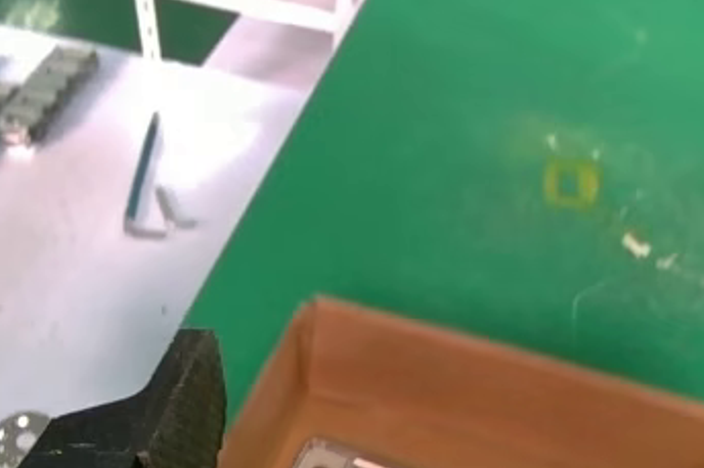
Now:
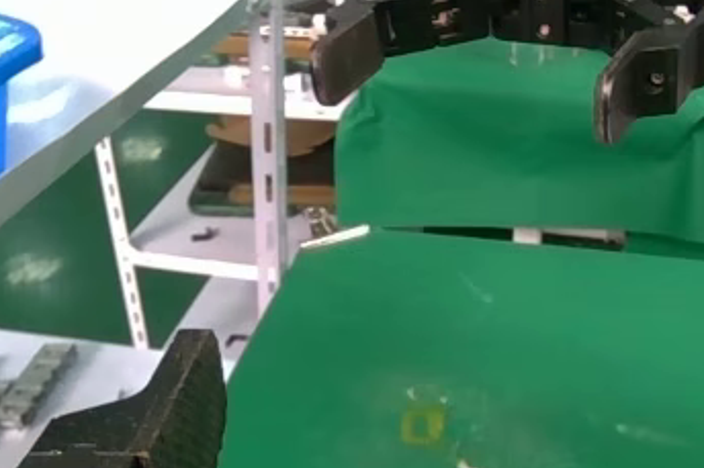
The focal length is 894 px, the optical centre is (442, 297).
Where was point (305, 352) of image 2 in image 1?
[412, 75]
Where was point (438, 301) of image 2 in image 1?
[580, 32]
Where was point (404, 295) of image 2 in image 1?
[535, 19]
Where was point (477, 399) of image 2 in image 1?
[640, 159]
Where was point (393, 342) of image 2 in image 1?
[526, 75]
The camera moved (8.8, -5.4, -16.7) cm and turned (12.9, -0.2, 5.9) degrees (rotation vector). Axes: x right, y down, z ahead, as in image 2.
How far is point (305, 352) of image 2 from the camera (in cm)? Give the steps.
Match in image 1: (412, 75)
Lens distortion: small
Corrected for the turn = (412, 75) rotated by (-12.9, 0.2, -5.9) degrees = (404, 284)
Disparity in x = 404 - 305 = 99 px
Pixels from centre = 404 - 442 = -38 px
Depth = (focal length * move right - pixels from centre * move ahead) / disparity = (894 * 8.8 - (-38) * (-16.7)) / 99 = (7867.2 - 634.6) / 99 = 7232.6 / 99 = 73.1 cm
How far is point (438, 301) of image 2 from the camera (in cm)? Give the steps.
Match in image 1: (580, 32)
Lens distortion: small
Corrected for the turn = (580, 32) rotated by (-12.9, 0.2, -5.9) degrees = (561, 228)
Disparity in x = 561 - 438 = 123 px
Pixels from centre = 561 - 442 = 119 px
Depth = (focal length * move right - pixels from centre * move ahead) / disparity = (894 * 8.8 - 119 * (-16.7)) / 123 = (7867.2 - (-1987.3)) / 123 = 9854.5 / 123 = 80.1 cm
